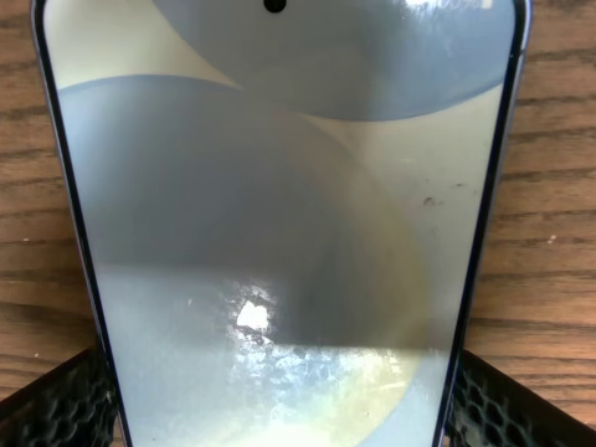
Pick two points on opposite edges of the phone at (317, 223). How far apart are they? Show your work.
Real size: about 7.3 cm
Opposite edges: (75, 223), (486, 223)
Size in the image = 486 - 75 = 411 px
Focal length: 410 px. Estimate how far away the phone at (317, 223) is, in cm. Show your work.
Distance from the camera = focal length * real size / size in the image = 410 * 7.3 / 411 = 7.3 cm
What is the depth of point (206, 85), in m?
0.061
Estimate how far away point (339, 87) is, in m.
0.060
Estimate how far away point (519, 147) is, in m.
0.075
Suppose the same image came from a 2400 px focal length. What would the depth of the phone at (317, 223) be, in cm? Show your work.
Distance from the camera = focal length * real size / size in the image = 2400 * 7.3 / 411 = 42.6 cm
